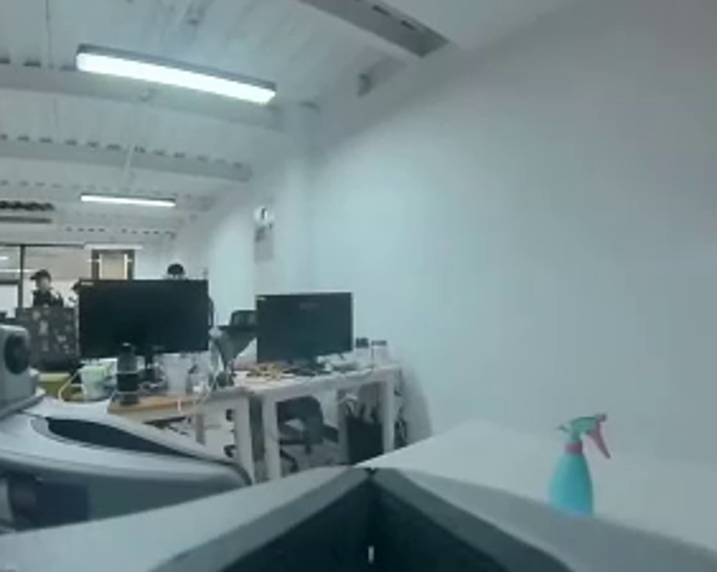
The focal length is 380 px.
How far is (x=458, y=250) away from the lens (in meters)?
1.982

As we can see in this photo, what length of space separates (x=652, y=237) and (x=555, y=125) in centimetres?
65.6

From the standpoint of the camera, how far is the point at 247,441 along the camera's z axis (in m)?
1.687

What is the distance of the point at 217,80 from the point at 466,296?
1812 mm

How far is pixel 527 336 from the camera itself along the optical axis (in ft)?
5.467

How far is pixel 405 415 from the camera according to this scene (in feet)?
7.614

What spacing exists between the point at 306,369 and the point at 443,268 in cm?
93.8

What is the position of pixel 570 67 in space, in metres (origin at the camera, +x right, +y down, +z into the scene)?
(0.944, -0.981, 1.425)

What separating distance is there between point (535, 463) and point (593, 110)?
142.1cm

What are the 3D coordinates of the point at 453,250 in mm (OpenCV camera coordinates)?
(513, -191, 2007)

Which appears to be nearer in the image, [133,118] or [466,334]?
[466,334]

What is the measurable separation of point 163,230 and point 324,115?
9.172 feet

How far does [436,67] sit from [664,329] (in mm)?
1850

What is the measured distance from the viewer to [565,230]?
1.507m

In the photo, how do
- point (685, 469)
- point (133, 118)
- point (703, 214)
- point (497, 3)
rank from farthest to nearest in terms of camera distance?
1. point (133, 118)
2. point (497, 3)
3. point (703, 214)
4. point (685, 469)

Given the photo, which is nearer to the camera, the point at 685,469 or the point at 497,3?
the point at 685,469

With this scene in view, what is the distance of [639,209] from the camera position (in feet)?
4.121

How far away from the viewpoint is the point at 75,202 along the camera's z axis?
4.061 metres

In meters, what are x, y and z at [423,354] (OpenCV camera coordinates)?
(0.378, 0.404, 2.196)

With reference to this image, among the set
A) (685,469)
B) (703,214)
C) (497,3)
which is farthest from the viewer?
(497,3)

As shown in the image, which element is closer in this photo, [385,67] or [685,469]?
[685,469]

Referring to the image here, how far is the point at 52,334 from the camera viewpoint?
1498 millimetres

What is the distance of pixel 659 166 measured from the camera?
3.868 ft
